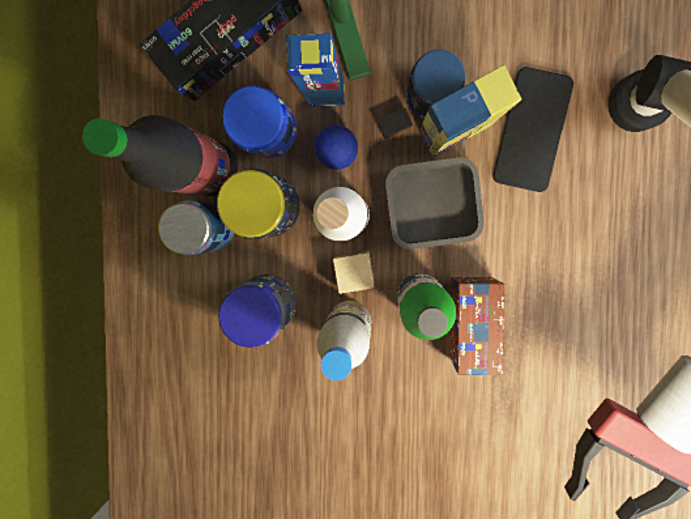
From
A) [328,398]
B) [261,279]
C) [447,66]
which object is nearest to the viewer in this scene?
[447,66]

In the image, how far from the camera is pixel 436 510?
0.792m

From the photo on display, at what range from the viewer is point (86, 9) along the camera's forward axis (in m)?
1.050

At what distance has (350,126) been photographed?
760mm

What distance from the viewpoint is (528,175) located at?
74.2cm

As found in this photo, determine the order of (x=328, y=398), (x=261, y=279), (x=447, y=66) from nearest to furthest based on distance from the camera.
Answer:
1. (x=447, y=66)
2. (x=261, y=279)
3. (x=328, y=398)

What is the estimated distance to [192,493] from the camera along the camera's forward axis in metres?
0.814

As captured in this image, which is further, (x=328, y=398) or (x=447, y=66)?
(x=328, y=398)

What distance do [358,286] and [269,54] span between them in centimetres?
33.2

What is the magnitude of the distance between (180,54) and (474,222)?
424mm

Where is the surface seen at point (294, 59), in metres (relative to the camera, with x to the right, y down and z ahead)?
(-0.051, -0.201, 0.574)

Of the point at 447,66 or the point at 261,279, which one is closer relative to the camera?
the point at 447,66

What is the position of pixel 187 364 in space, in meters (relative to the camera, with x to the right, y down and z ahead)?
(-0.223, 0.148, 0.800)

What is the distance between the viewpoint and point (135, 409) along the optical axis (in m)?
0.810

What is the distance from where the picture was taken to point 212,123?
2.534 ft

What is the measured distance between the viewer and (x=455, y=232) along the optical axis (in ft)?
2.488

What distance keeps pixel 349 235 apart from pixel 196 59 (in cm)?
29.4

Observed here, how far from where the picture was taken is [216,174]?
68.5cm

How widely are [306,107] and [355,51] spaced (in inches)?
3.82

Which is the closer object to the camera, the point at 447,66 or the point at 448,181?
the point at 447,66

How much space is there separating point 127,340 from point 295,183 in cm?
32.5

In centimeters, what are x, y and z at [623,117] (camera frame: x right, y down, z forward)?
(35.2, -18.0, 70.5)

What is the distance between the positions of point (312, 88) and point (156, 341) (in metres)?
0.414
